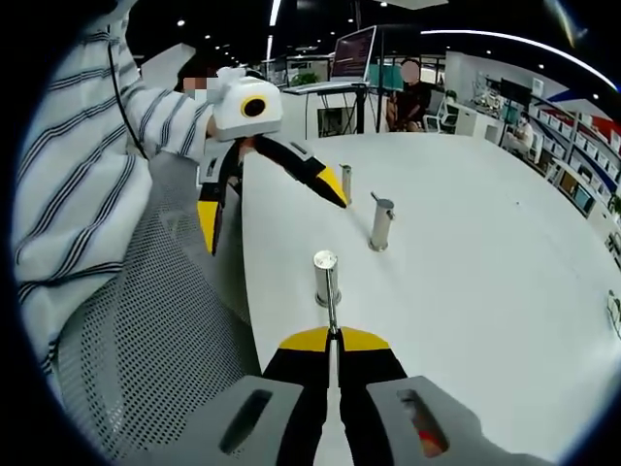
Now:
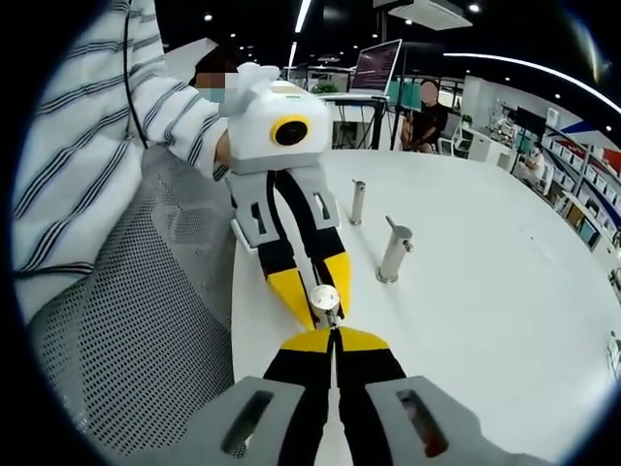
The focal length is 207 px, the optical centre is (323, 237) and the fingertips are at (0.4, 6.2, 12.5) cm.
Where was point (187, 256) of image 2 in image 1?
[199, 255]
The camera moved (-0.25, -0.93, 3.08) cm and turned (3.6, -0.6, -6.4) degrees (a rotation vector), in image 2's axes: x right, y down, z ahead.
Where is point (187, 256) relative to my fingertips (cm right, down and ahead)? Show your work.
Match in image 1: (199, 255)
Lens distortion: too large to triangulate
Depth by eye ~ 20.3 cm
Right of the camera ~ -16.0 cm
Down from the camera ~ 2.2 cm
From the fingertips = (right, down, depth) - fingertips = (-16.0, 2.2, 20.3) - (0.4, 6.2, 12.5) = (-16.4, -4.0, 7.8) cm
Between the fingers? no
